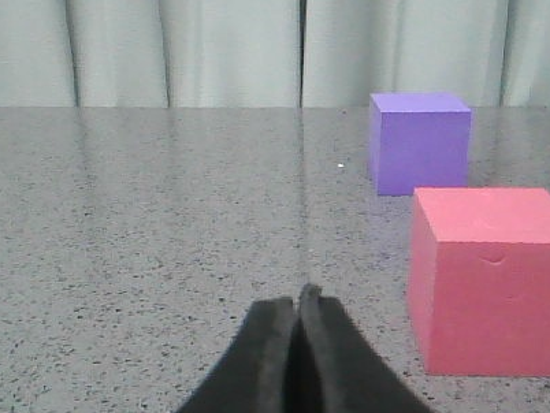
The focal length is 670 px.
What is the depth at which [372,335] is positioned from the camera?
0.299 m

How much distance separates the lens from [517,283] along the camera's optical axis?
0.830 feet

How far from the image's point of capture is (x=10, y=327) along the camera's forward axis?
31.2 centimetres

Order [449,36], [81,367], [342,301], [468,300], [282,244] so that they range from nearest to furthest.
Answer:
[468,300] → [81,367] → [342,301] → [282,244] → [449,36]

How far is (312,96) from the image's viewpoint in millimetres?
709

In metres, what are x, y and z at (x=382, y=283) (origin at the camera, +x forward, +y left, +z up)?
(0.343, -0.055, -0.039)

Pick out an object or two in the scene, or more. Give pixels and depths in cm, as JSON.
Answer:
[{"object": "pink-red cube", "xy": [498, 281], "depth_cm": 25.3}]

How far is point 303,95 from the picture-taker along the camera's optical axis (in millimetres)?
716

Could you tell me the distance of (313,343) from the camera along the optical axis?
10.1cm

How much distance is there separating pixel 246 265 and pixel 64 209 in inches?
5.93

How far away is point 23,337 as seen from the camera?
0.994ft

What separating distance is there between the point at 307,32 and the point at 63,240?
1.260 ft

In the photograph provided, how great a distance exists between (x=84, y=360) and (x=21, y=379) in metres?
0.025

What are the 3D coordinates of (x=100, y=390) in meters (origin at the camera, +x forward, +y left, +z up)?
(0.266, 0.068, -0.071)

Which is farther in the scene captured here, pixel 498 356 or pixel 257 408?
pixel 498 356

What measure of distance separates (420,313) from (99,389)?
134 mm

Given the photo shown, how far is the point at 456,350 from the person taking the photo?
0.873 feet

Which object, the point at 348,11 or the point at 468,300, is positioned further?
the point at 348,11
